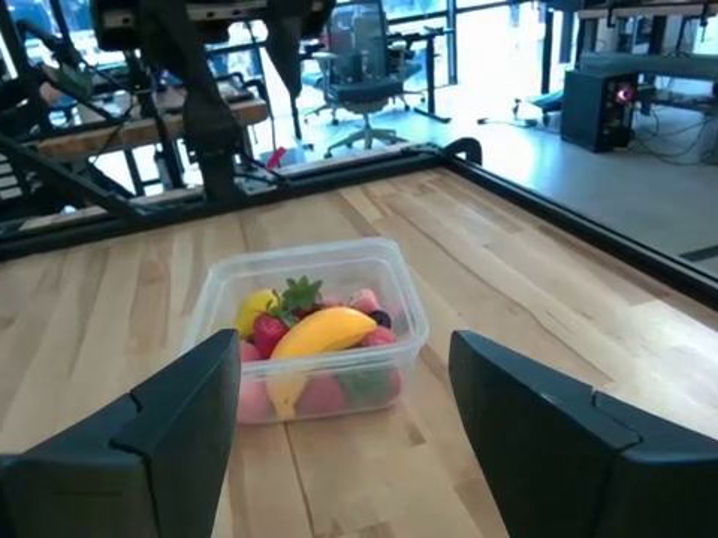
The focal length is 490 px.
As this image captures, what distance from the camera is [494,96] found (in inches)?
164.08

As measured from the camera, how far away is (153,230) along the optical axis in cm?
71.9

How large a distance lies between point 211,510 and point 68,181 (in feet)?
2.394

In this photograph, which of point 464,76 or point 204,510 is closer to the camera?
point 204,510

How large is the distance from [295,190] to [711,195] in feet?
7.864

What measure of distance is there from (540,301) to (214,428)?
0.421m

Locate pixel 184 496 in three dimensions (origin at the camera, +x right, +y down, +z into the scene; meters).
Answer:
(-0.025, 0.033, 0.067)

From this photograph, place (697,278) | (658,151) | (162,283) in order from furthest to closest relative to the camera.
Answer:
1. (658,151)
2. (162,283)
3. (697,278)

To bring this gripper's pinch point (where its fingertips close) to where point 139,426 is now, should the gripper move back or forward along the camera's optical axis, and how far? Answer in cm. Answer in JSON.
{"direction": "back", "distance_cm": 4.9}

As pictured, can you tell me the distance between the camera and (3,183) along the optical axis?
1319 mm

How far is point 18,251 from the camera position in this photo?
2.239 ft

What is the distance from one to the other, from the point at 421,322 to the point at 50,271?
1.826 ft

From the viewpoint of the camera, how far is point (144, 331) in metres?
0.469

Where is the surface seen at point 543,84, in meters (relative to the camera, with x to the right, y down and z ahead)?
(1.404, -1.417, 3.864)

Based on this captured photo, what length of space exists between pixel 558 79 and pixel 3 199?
12.585 feet

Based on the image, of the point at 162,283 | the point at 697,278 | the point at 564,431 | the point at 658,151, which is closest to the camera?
the point at 564,431

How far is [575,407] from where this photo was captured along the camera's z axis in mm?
74

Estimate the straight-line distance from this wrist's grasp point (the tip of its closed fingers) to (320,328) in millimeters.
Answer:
239

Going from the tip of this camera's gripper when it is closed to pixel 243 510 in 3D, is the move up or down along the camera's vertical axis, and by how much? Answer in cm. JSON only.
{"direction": "down", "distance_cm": 12.6}

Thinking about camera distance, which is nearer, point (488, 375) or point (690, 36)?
point (488, 375)

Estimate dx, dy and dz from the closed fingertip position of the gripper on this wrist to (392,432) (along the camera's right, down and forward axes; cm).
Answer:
(2.2, 9.1, 22.0)

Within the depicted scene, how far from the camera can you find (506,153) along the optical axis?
331.6 cm

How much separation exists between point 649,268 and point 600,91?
3024mm

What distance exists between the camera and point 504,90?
4.182m

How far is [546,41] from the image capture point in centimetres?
377.5

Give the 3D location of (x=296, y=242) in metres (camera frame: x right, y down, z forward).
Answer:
(-0.081, -0.034, 0.624)

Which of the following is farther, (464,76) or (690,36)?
(464,76)
